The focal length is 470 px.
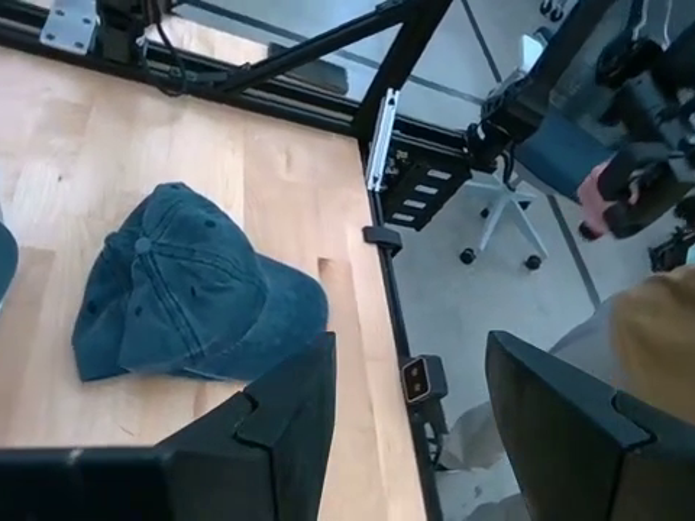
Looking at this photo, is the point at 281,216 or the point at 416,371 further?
the point at 281,216

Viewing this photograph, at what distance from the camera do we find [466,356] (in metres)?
1.729

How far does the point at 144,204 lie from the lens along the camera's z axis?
0.493 metres

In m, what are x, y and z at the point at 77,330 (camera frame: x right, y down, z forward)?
(-0.247, 0.064, 0.435)

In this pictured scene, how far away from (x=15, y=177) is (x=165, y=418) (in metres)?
0.303

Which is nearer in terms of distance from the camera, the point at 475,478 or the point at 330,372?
the point at 330,372

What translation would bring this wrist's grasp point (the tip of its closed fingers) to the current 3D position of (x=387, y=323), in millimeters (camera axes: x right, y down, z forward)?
(36, 59, 481)

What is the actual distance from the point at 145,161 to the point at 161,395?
0.294 metres

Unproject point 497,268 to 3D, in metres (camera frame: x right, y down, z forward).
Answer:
(0.676, 0.036, 2.086)

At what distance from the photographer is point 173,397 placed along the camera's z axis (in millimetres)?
444

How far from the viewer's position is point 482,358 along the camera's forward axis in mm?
1753

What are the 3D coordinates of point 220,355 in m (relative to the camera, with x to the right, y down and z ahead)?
(-0.119, 0.090, 0.446)

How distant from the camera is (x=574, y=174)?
5.452 ft

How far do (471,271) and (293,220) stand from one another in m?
1.506

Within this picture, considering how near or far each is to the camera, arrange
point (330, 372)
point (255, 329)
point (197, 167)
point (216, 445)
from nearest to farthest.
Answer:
point (216, 445) < point (330, 372) < point (255, 329) < point (197, 167)

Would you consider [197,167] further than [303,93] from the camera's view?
No

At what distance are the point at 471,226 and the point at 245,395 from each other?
7.188 feet

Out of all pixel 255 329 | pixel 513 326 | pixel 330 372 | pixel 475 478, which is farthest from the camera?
pixel 513 326

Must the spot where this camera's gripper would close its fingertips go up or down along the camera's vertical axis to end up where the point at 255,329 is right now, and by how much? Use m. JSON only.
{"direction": "down", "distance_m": 0.048}

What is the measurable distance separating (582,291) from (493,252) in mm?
541

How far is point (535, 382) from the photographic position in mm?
80

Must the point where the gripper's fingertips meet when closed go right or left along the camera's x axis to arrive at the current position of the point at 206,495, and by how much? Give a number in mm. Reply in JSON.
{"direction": "left", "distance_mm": 27}

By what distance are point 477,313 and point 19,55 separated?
165.4cm

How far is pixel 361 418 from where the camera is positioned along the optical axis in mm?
505

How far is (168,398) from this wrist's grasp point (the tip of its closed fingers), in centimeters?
39.4

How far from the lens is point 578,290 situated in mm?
2247

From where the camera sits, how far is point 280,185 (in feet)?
2.137
